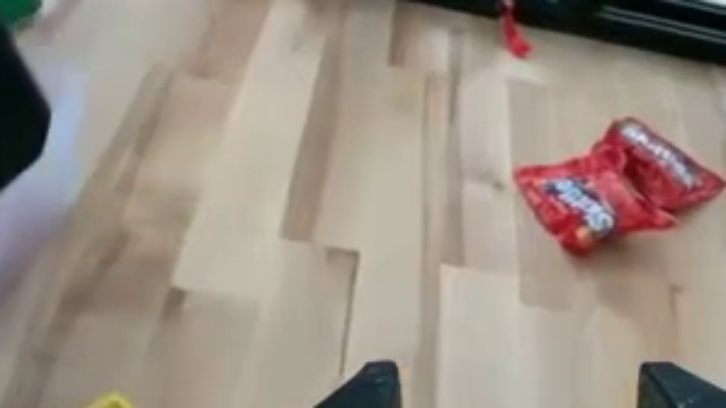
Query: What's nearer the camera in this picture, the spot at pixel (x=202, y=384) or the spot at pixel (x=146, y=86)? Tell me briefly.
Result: It's the spot at pixel (x=202, y=384).
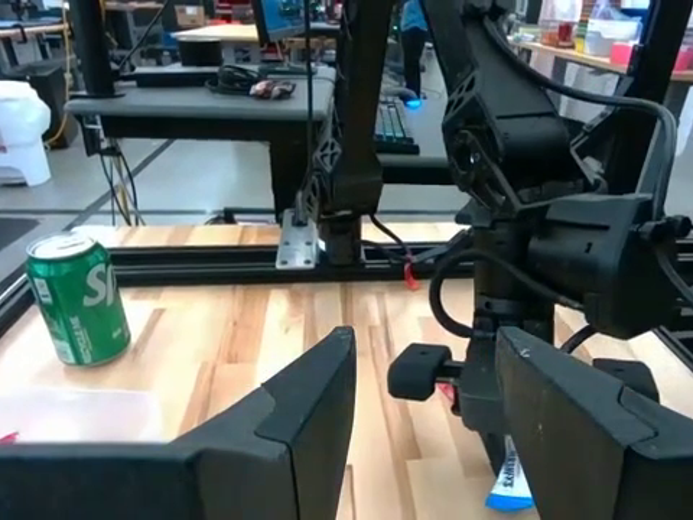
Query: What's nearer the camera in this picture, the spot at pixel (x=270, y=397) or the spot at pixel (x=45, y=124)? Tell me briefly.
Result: It's the spot at pixel (x=270, y=397).
